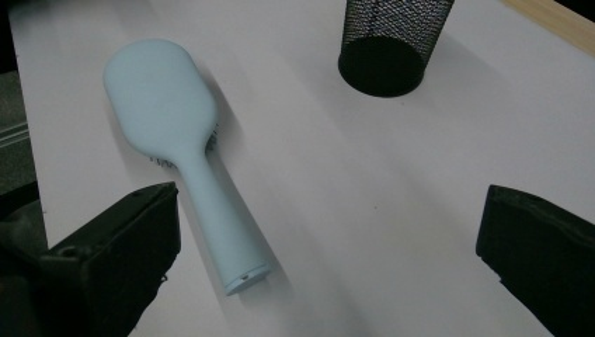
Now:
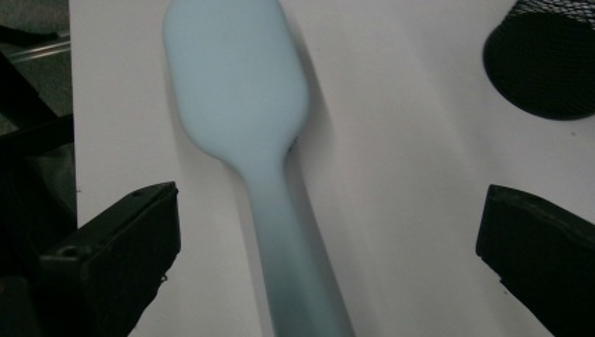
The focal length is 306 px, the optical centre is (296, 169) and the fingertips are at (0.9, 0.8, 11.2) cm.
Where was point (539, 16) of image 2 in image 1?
[362, 40]
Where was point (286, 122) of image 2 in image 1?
[202, 123]
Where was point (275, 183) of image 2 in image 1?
[200, 163]
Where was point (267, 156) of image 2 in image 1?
[192, 147]
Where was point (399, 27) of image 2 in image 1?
[279, 59]
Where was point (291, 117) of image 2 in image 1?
[205, 119]
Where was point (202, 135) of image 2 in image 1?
[142, 141]
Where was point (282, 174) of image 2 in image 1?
[205, 158]
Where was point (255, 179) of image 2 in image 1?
[185, 163]
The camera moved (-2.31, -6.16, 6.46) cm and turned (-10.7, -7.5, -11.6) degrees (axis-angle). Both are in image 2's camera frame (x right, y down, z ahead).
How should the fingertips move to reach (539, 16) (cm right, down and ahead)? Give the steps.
Match in image 1: (362, 40)
Lens distortion: small
With the camera's turn undone = (362, 40) rotated by (10.7, 7.5, 11.6) degrees = (450, -18)
Parallax in x = 450 - 539 = -89 px
Pixels from centre = 450 - 296 = 154 px
Depth = (focal length × move right - pixels from centre × move ahead) / parallax = (306 × (-2.31) - 154 × 6.46) / (-89) = (-706.86 - 994.84) / (-89) = -1701.7 / (-89) = 19.1 cm
Right of the camera ≈ 15.4 cm
Down from the camera ≈ -9.7 cm
Offset = (right, down, depth) - fingertips = (15.4, -9.7, 19.1) - (0.9, 0.8, 11.2) = (14.5, -10.5, 7.9) cm
Between the fingers? no
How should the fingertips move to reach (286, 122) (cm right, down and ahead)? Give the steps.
Match in image 1: (202, 123)
Lens distortion: small
With the camera's turn undone = (202, 123) rotated by (10.7, 7.5, 11.6) degrees = (258, 50)
Parallax in y = 50 - 122 = -72 px
Pixels from centre = 50 - 169 = -119 px
Depth = (focal length × move down - pixels from centre × move ahead) / parallax = (306 × (-6.16) - (-119) × 6.46) / (-72) = (-1884.96 - (-768.74)) / (-72) = -1116.22 / (-72) = 15.5 cm
Right of the camera = (x - centre x) × depth / focal length = (286 - 296) × 15.5 / 306 = -0.5 cm
Down from the camera = (y - centre y) × depth / focal length = (122 - 169) × 15.5 / 306 = -2.4 cm
Offset = (right, down, depth) - fingertips = (-0.5, -2.4, 15.5) - (0.9, 0.8, 11.2) = (-1.4, -3.2, 4.3) cm
Between the fingers? no
